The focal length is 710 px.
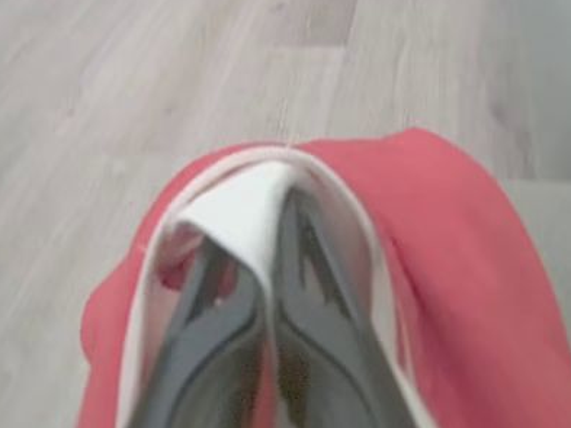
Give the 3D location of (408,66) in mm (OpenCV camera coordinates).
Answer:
(201, -241, 1143)

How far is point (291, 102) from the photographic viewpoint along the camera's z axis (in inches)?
43.28

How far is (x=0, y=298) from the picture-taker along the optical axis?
2.827ft

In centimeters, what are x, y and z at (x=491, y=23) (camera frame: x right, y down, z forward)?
(35.8, -33.1, 121.5)

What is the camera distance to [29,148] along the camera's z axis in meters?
1.083

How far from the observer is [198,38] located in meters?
1.278

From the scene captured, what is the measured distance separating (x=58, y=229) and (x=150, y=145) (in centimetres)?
19.6

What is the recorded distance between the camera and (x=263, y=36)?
126.1 cm

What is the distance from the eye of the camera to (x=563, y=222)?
1.163ft

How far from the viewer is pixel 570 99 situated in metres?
0.612

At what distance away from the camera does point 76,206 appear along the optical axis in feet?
3.191

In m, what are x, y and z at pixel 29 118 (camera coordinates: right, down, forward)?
(-0.420, -0.158, 1.145)

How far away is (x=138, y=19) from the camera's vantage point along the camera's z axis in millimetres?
1364
